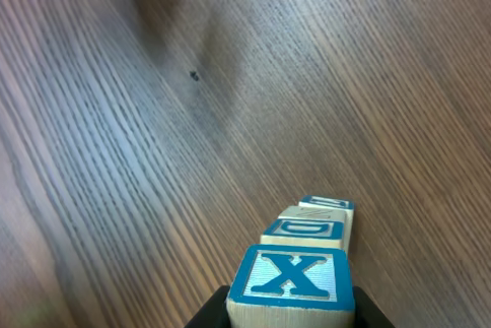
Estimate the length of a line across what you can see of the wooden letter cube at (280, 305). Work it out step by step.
Actual size ≈ 3.0 cm
Endpoints: (226, 305), (354, 305)
Size in pixels = 354 − 226 = 128 px
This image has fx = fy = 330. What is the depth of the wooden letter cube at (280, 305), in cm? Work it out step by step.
Distance from the camera = focal length × actual size / size in pixels = 330 × 3.0 / 128 = 7.7 cm
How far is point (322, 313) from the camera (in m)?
0.075
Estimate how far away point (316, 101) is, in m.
0.202
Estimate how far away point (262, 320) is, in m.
0.077
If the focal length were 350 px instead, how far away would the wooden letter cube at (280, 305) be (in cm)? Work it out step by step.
Distance from the camera = focal length × actual size / size in pixels = 350 × 3.0 / 128 = 8.2 cm
